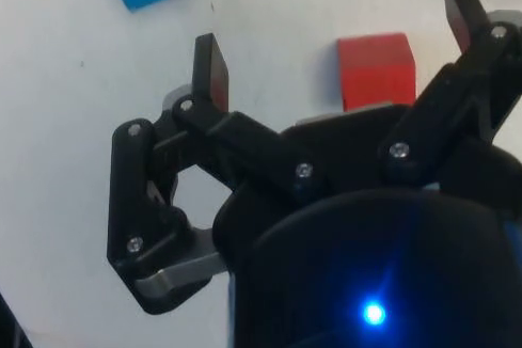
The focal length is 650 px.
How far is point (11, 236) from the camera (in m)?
0.599
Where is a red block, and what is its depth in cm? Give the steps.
Position in the image: (377, 69)
Opposite edges: (339, 75), (415, 67)
Size in pixels = √((415 - 339)² + (75 - 67)²) = 76 px
True size ≈ 4.9 cm
Distance from the camera = focal length × true size / size in pixels = 650 × 4.9 / 76 = 41.9 cm
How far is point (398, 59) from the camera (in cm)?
43.3
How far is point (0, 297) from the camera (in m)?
0.654
